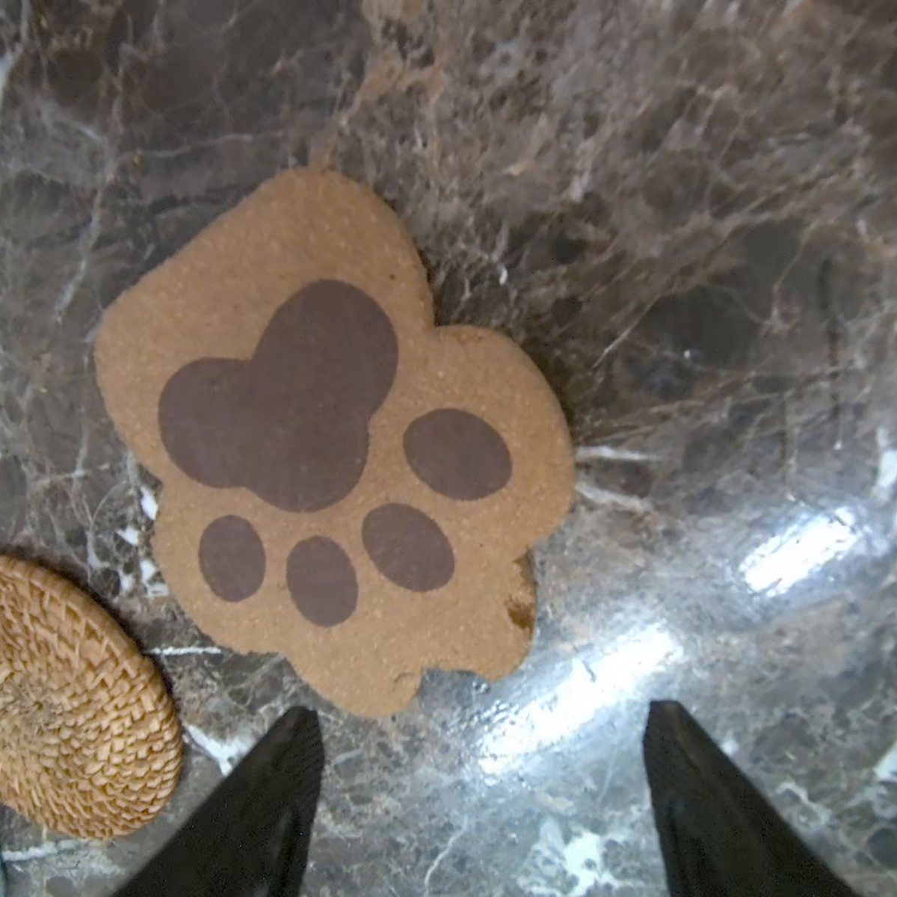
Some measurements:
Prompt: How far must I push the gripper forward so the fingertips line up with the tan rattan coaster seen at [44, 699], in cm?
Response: Still 5.2 cm.

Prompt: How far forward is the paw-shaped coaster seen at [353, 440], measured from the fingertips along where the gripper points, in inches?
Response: Something like 1.8 in.

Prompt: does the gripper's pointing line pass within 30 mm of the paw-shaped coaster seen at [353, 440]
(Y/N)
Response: N

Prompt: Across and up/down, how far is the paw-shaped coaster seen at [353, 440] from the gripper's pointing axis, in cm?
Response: Aligning the claw with the paw-shaped coaster seen at [353, 440] in the tool frame takes 3.2 cm left and 3.5 cm up.

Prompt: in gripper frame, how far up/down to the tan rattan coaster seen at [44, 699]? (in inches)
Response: The up/down offset of the tan rattan coaster seen at [44, 699] from the tool axis, in the end effector's frame, is 2.3 in down.

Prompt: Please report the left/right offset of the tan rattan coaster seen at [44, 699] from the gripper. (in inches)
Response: Roughly 5.9 in left for the tan rattan coaster seen at [44, 699].

